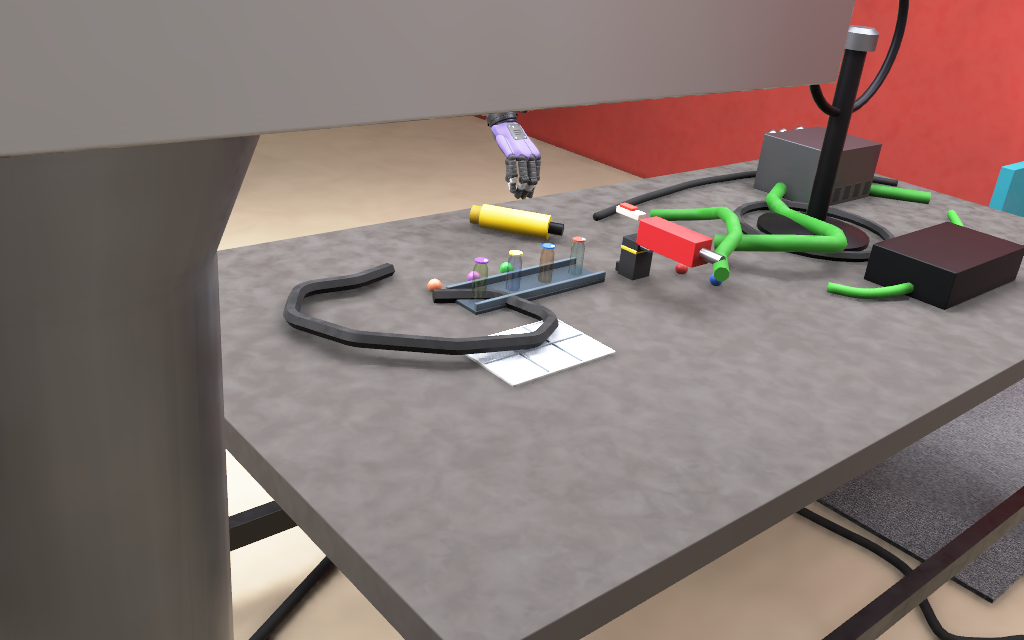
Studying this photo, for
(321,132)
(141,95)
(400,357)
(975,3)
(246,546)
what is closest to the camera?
(141,95)

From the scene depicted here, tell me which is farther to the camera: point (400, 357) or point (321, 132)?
point (321, 132)

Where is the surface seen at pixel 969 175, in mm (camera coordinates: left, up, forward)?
(-1984, 627, 4014)

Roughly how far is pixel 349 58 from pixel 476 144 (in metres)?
5.630

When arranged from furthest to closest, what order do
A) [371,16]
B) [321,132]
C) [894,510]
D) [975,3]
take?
[321,132]
[975,3]
[894,510]
[371,16]

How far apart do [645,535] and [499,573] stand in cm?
19.1

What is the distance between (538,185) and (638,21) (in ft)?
15.791

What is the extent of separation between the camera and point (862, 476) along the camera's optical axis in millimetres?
2672

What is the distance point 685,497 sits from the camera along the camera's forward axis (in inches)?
45.86

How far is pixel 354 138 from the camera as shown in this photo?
18.555 feet

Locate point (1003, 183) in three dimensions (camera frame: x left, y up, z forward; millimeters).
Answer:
(-1462, 406, 2753)

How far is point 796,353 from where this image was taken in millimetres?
1584

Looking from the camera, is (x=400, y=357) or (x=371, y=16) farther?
(x=400, y=357)

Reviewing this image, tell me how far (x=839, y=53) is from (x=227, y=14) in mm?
301

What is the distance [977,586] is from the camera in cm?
226.6

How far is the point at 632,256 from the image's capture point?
180.5cm

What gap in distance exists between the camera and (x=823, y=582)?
225.3cm

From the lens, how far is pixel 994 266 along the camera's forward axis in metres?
1.917

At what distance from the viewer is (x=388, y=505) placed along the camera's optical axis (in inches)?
43.04

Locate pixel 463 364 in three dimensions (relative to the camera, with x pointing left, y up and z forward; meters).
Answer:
(0.075, -0.069, 1.434)

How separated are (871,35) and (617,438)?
3.972ft

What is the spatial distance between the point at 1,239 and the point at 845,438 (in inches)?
47.43

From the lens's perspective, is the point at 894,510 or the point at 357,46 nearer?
the point at 357,46
